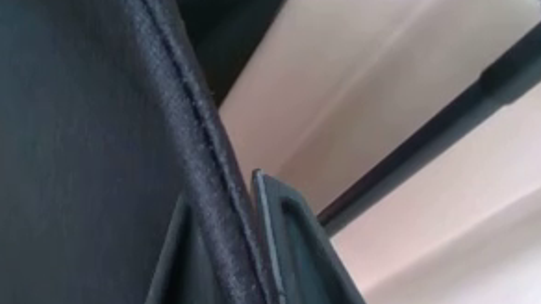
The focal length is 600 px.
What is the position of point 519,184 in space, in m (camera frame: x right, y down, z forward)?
(0.248, 0.035, 0.633)

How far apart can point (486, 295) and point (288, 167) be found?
0.979ft

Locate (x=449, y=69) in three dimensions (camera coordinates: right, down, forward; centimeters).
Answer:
(17.2, -7.8, 62.1)

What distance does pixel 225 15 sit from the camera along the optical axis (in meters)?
0.652

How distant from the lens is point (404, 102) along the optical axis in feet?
2.204

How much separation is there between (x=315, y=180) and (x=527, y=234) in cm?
27.0

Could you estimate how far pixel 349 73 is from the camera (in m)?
0.699

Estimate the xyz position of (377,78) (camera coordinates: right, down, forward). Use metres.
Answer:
(0.113, -0.077, 0.678)

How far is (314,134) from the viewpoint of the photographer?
2.548 feet

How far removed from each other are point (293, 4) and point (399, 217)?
28.5 cm

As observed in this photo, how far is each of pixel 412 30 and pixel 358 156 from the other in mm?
178

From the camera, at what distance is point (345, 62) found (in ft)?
2.287

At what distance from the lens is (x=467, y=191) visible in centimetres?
67.9

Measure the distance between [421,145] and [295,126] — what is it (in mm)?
445

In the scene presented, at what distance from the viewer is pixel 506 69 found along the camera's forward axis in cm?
30.9

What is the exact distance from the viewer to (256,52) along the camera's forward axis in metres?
0.774

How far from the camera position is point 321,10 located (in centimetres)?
68.3
